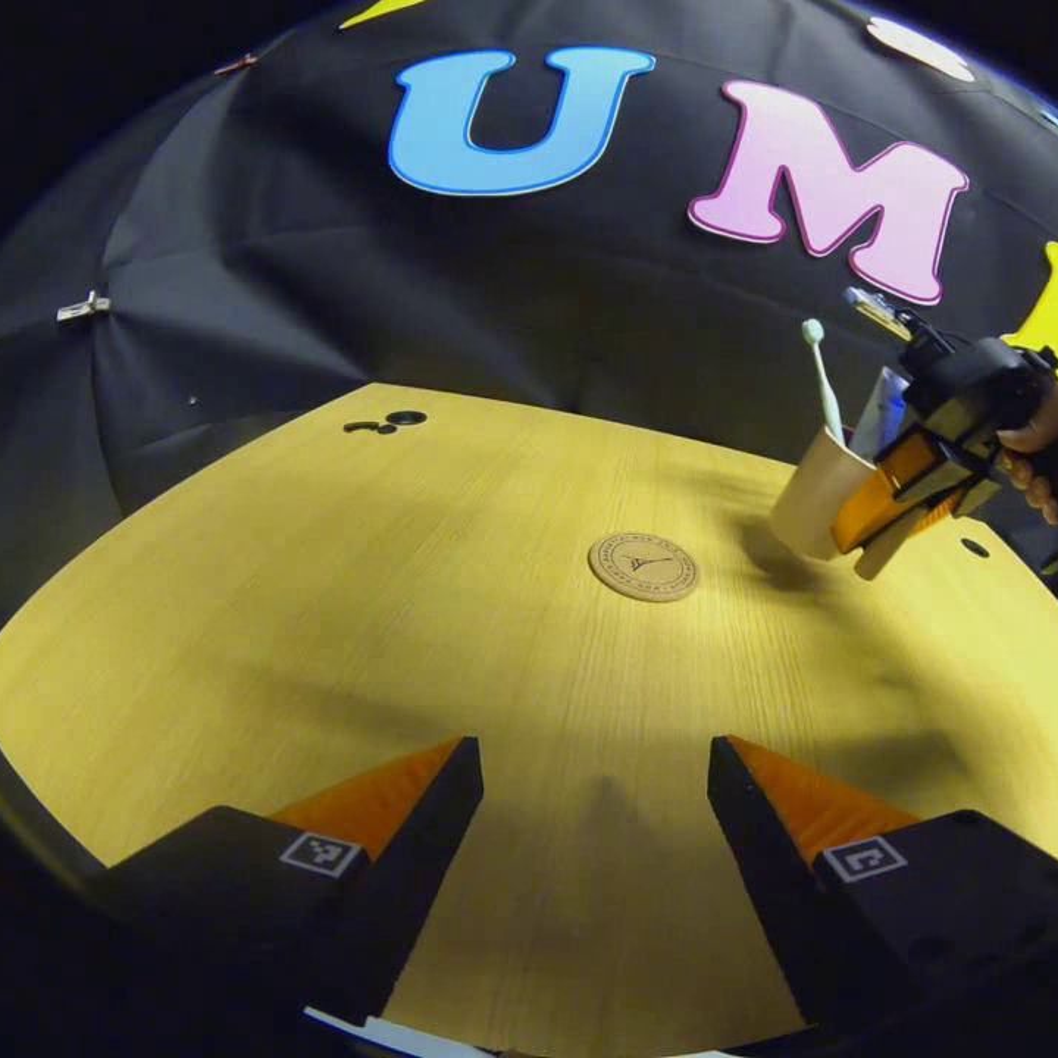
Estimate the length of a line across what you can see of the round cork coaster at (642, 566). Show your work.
Actual size ≈ 9.1 cm
Edge pixels: (590, 551), (697, 582)
Apparent size = √((697 − 590)² + (582 − 551)²) = 111 px
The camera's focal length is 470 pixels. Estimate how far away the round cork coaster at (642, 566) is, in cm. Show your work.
Distance from the camera = focal length × actual size ÷ apparent size = 470 × 9.1 ÷ 111 = 38.5 cm
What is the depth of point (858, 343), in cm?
50.9
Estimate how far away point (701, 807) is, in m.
0.196
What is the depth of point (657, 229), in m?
0.436
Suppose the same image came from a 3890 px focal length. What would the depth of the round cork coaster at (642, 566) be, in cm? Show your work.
Distance from the camera = focal length × actual size ÷ apparent size = 3890 × 9.1 ÷ 111 = 318.9 cm
